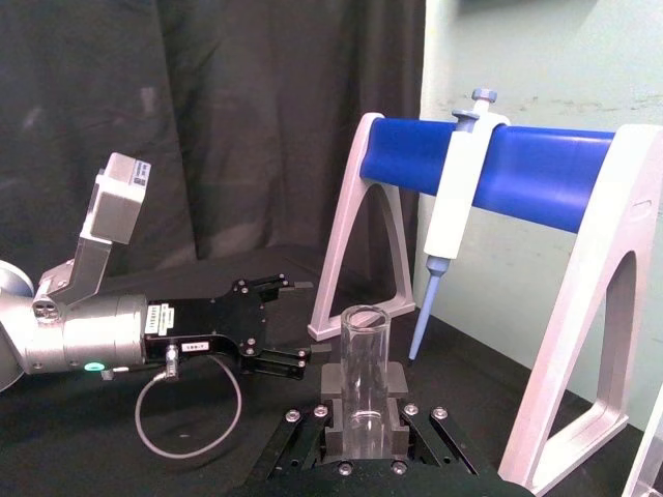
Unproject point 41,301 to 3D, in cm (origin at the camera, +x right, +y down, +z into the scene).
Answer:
(-19.6, 3.6, 27.5)

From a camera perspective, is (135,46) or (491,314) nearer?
(135,46)

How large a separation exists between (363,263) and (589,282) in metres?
0.76

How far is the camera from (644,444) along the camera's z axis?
0.28m

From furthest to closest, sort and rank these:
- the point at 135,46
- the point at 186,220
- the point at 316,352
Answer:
the point at 186,220, the point at 135,46, the point at 316,352

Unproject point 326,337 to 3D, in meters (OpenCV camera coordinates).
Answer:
(-0.005, 0.114, 0.531)

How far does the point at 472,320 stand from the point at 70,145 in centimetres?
79.8

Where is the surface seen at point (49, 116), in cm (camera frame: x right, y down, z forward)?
(-39.4, -18.6, 56.6)

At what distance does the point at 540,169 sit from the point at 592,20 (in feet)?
1.50

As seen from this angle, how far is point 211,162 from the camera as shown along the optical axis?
0.71 meters

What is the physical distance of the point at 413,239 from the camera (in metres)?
1.01

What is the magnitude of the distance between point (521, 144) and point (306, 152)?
1.751ft

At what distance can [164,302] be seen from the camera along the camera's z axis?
33.9 cm

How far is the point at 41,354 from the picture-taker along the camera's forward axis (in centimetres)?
28.4

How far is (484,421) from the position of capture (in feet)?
1.33

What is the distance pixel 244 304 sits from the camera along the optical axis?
360 millimetres

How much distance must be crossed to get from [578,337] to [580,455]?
0.14 metres

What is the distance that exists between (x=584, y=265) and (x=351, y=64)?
652 mm

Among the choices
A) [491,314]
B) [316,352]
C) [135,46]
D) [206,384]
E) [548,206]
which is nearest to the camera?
[548,206]

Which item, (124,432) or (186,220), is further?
(186,220)

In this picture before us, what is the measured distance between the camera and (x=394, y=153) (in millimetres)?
434

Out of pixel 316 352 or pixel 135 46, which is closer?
pixel 316 352

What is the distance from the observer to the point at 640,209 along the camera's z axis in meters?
0.26
